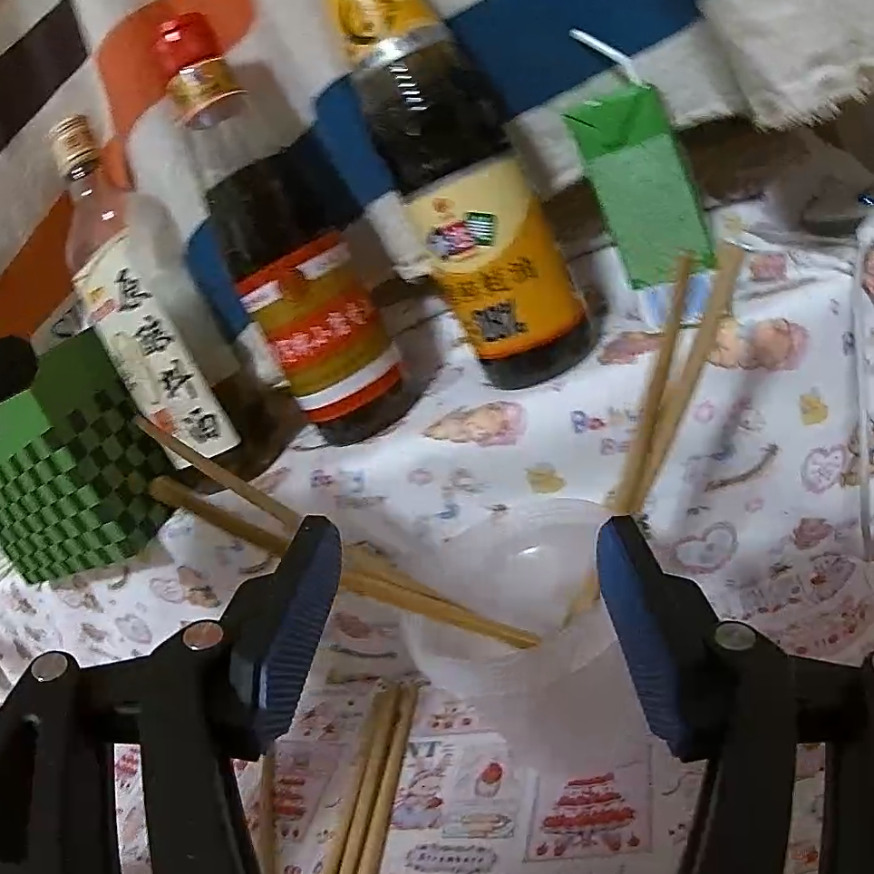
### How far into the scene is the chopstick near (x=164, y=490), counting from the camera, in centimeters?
Looks like 18.7 centimeters.

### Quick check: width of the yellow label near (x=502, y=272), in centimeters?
About 5.5 centimeters across.

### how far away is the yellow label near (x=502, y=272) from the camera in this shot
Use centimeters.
Around 23.2 centimeters.

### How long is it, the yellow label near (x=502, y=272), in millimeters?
Best guess, 81 millimeters.

